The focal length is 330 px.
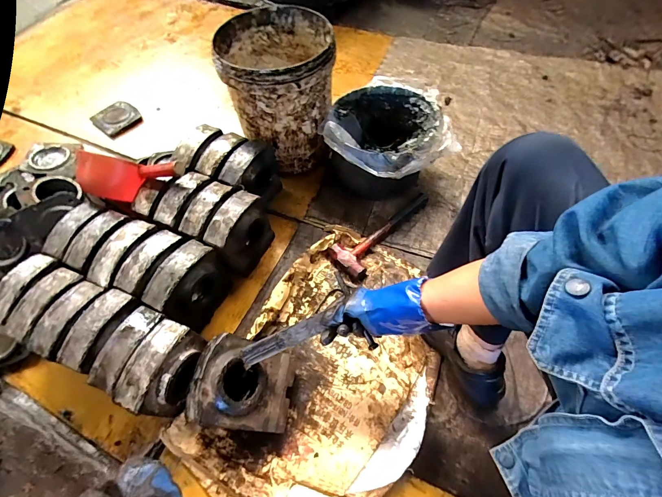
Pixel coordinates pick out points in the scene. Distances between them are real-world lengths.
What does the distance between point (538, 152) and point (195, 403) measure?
0.64 m

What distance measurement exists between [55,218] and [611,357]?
1.03 metres

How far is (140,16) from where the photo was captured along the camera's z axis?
1.46 m

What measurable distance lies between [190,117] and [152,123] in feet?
0.43

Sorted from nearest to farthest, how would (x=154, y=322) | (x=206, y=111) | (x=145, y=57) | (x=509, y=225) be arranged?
1. (x=509, y=225)
2. (x=154, y=322)
3. (x=206, y=111)
4. (x=145, y=57)

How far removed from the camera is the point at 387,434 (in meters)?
0.64

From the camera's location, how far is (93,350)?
599mm

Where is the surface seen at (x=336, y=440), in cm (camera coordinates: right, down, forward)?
(1.2, 37.6, 64.1)

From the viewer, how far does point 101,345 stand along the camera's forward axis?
606 mm

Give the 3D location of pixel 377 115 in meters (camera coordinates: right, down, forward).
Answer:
(0.131, -0.377, 0.928)

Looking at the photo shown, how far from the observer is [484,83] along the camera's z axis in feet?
3.46

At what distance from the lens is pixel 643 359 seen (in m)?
0.21

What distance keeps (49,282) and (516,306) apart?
0.83 meters

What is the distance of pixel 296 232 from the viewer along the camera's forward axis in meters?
0.90

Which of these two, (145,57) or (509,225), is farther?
(145,57)

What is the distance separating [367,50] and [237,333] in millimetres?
1060

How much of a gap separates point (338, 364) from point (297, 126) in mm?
591

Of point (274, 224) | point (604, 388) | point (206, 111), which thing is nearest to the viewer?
point (604, 388)

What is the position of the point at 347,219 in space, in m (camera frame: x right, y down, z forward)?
(0.045, -0.079, 0.890)

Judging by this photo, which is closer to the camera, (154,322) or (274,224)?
(154,322)

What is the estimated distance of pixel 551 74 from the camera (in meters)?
1.04

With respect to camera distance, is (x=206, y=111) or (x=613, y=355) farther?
(x=206, y=111)

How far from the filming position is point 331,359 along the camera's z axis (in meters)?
0.72
